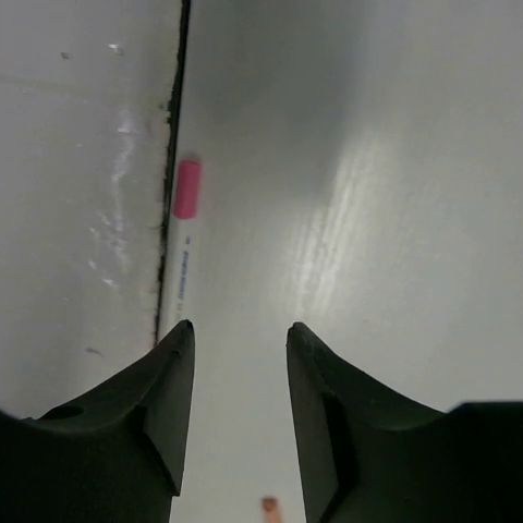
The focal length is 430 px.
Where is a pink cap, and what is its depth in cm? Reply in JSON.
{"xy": [189, 168], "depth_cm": 23.0}
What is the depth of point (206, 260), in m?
0.254
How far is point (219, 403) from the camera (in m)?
0.299
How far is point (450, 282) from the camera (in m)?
0.242
